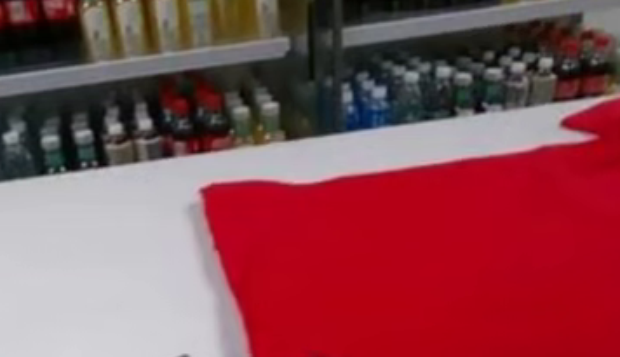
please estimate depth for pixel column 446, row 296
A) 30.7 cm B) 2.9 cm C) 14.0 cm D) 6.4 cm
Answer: A
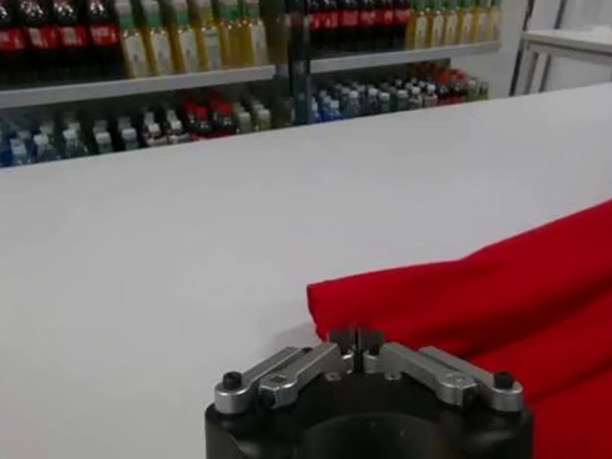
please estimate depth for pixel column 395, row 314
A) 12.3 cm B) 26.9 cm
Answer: B
